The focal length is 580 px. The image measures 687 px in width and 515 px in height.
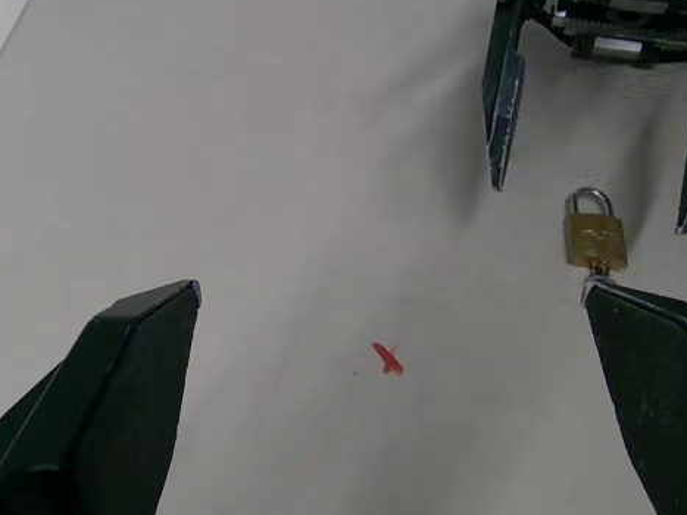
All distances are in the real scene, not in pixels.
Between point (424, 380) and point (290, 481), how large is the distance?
2.30 inches

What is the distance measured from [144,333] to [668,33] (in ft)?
0.670

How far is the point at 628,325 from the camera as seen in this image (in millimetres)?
89

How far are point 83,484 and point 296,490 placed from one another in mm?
138

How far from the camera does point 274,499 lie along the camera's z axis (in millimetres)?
185

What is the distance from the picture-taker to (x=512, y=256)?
23.7 centimetres

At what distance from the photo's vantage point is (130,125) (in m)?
0.280

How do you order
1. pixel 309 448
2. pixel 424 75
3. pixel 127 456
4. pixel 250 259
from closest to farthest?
pixel 127 456
pixel 309 448
pixel 250 259
pixel 424 75

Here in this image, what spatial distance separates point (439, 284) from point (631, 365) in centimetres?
14.2

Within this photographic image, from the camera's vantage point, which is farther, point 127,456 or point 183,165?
point 183,165

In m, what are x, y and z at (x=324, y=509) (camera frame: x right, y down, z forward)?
(-0.006, 0.081, 0.184)

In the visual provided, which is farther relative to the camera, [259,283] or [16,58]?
[16,58]

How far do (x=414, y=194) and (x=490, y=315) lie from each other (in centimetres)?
6.5

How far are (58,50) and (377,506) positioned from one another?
28.2cm

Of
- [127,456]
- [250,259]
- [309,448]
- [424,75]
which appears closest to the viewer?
[127,456]

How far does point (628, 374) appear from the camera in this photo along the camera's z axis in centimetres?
8.9

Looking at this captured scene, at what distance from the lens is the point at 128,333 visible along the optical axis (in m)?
0.073

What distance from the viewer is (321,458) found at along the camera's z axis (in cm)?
19.3

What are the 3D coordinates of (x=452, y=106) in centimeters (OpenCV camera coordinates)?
(5.3, -7.4, 28.4)

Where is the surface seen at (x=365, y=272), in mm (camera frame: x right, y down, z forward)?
(9, 6, 234)

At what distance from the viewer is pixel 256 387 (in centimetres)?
20.7

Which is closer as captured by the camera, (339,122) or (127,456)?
(127,456)

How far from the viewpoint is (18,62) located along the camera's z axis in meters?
0.305
